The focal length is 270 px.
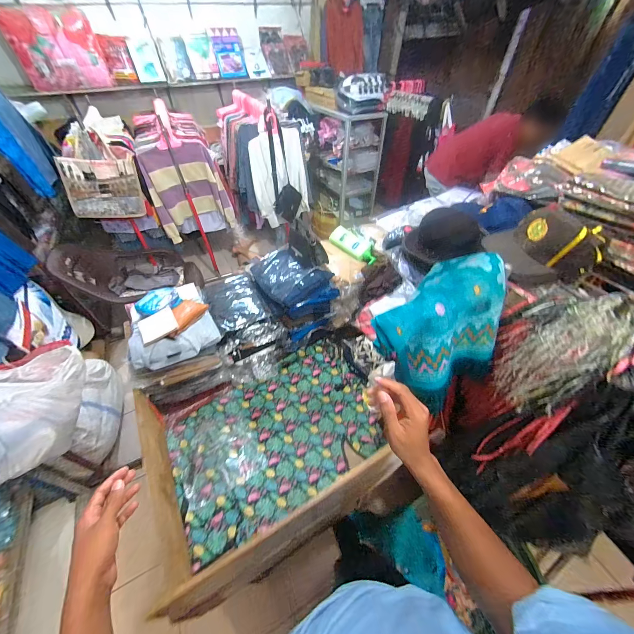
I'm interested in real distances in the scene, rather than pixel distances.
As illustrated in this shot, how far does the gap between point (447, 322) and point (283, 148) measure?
199.7cm

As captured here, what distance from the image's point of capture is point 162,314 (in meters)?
0.931

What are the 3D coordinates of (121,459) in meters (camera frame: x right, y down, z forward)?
(-1.031, 0.750, 1.442)

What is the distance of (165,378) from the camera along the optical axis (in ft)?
2.917

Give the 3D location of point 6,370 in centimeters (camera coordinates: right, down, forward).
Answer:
(-97.8, 16.8, 86.0)

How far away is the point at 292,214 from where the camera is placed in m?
2.297

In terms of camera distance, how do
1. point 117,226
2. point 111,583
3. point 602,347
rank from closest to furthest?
point 111,583 < point 602,347 < point 117,226

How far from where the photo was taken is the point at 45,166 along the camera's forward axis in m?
1.956

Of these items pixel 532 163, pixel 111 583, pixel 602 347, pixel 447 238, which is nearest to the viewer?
pixel 111 583

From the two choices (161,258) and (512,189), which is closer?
(512,189)

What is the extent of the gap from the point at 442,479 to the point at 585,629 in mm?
183

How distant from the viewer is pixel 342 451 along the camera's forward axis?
89.1cm

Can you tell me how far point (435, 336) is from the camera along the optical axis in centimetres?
60.1

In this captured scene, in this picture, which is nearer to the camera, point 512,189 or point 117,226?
point 512,189

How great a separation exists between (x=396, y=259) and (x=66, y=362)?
1.185m

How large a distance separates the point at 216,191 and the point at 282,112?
105.3 centimetres

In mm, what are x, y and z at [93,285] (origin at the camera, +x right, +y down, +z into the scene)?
(-1363, -195, 1663)

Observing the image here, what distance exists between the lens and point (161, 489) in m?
0.741

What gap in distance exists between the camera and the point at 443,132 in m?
2.239

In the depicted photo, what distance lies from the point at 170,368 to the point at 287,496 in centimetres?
54.1

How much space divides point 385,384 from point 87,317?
79.29 inches

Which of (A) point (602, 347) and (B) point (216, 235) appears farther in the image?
(B) point (216, 235)

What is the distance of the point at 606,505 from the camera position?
1.933 feet
